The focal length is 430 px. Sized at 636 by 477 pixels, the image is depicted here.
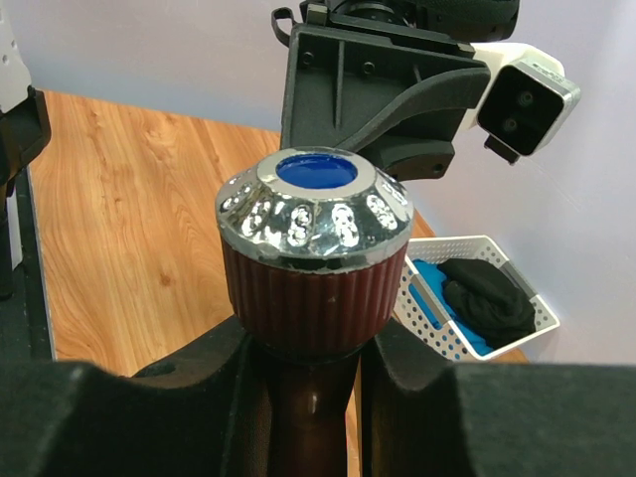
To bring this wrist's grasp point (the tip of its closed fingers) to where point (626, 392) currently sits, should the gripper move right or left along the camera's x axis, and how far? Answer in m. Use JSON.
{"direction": "right", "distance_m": 0.024}

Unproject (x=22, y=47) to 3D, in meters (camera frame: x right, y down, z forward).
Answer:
(-0.409, -0.265, 0.603)

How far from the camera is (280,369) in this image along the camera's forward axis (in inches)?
3.73

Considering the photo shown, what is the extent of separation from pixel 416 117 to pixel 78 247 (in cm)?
40.1

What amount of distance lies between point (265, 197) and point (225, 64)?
0.75m

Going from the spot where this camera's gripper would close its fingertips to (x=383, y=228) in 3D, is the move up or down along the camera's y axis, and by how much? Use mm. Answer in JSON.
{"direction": "up", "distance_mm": 20}

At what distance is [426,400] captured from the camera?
0.143 feet

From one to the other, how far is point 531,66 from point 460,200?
68.0cm

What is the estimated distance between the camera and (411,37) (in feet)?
0.69

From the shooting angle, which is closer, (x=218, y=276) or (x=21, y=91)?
(x=21, y=91)

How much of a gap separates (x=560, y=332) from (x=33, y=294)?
2.537ft

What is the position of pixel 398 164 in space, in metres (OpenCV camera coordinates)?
(0.045, -0.041, 0.233)

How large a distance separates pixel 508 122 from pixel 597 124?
1.900 ft

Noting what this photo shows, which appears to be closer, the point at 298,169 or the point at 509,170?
the point at 298,169

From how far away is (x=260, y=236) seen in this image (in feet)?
0.23

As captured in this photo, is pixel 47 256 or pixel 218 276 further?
pixel 218 276

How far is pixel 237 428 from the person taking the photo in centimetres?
8.0

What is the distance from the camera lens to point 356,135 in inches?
7.21

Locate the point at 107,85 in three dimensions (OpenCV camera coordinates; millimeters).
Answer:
(-333, -243, 688)

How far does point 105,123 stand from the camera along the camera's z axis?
2.063 ft

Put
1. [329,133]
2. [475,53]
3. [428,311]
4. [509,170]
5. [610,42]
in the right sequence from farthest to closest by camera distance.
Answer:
[509,170] > [610,42] > [428,311] > [475,53] > [329,133]

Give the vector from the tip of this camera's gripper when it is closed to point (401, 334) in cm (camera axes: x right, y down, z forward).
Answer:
(1.9, 0.3, -5.3)

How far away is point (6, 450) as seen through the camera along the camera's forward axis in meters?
0.03

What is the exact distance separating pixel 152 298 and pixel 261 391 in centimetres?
40.4

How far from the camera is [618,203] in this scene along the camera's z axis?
0.66 m

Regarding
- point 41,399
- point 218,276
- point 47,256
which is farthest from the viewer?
point 218,276

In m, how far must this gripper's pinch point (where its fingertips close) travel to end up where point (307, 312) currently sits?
0.07
